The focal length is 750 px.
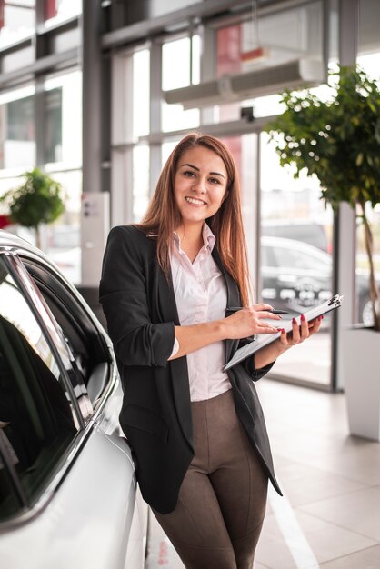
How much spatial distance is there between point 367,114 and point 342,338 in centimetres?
153

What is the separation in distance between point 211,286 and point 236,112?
636 cm

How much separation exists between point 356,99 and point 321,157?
0.42 m

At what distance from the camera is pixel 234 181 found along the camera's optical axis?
201 cm

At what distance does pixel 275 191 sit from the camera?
24.8 ft

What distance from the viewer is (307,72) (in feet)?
20.4

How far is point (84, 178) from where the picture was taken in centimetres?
983

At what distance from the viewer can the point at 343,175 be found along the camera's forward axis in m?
4.95

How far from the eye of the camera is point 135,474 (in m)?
1.76

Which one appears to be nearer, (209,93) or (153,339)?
(153,339)

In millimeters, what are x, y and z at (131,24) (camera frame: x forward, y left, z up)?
(9453, 739, 3273)

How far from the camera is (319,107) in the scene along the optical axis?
15.9 feet

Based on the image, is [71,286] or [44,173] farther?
[44,173]

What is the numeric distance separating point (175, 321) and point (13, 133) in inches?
457

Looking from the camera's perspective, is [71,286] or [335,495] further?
[335,495]

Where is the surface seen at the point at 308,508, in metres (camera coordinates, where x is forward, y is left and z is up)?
(3.82, -0.60, -1.14)

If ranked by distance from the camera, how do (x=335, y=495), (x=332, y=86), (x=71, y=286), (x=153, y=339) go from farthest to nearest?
(x=332, y=86) > (x=335, y=495) > (x=71, y=286) > (x=153, y=339)

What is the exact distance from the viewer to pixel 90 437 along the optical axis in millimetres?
1591

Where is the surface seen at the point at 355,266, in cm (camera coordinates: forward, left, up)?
(667, -148, 16)

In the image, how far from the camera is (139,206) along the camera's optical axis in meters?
9.80

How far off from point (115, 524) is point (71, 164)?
10.3m

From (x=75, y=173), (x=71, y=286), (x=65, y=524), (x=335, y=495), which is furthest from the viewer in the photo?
(x=75, y=173)

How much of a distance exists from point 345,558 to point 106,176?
7415mm
